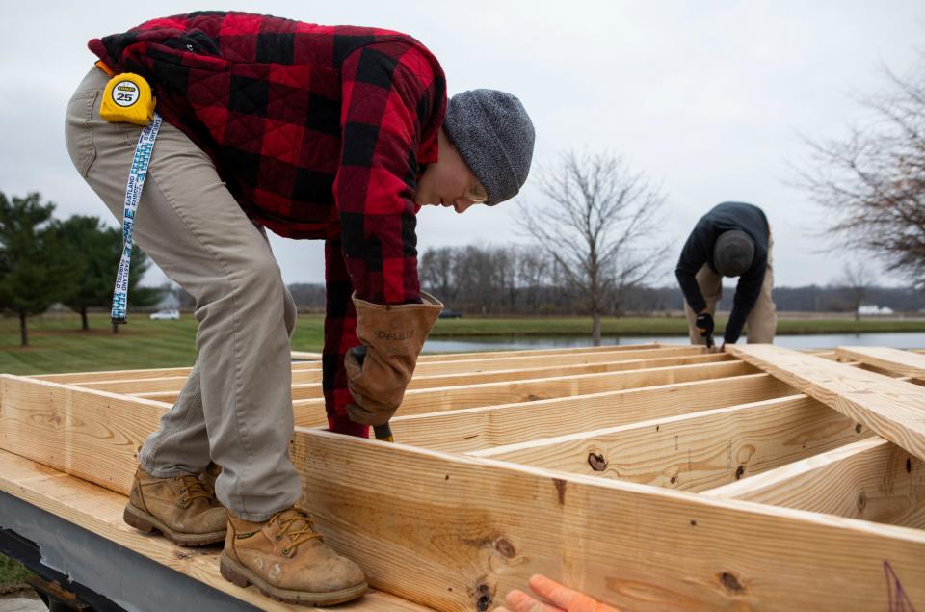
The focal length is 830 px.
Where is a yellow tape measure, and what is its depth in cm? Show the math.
Position in the image: (128, 100)
Edges: (103, 94), (153, 105)
Apparent size = √((153 − 103)² + (105 − 94)²) = 51 px
True size ≈ 9.9 cm
Distance from the camera = focal length × true size / apparent size = 830 × 9.9 / 51 = 161.1 cm
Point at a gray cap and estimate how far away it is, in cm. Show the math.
Position in the image: (492, 139)
Edges: (471, 90), (515, 195)
Apparent size = √((515 − 471)² + (195 − 90)²) = 114 px
True size ≈ 23.7 cm
Distance from the camera = focal length × true size / apparent size = 830 × 23.7 / 114 = 172.6 cm
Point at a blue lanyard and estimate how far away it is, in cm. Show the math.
Position in the image: (130, 215)
Edges: (115, 321), (155, 113)
Apparent size = √((155 − 115)² + (321 − 113)²) = 212 px
True size ≈ 41.4 cm
Distance from the camera = focal length × true size / apparent size = 830 × 41.4 / 212 = 162.1 cm
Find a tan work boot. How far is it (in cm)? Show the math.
Position in the image: (288, 560)
Edges: (226, 539), (365, 589)
Apparent size = √((365 − 226)² + (589 − 539)²) = 148 px
True size ≈ 27.5 cm
Distance from the camera = focal length × true size / apparent size = 830 × 27.5 / 148 = 154.2 cm
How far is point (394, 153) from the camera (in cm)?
150.5
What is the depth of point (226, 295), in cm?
155.9
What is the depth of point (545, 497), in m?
1.412
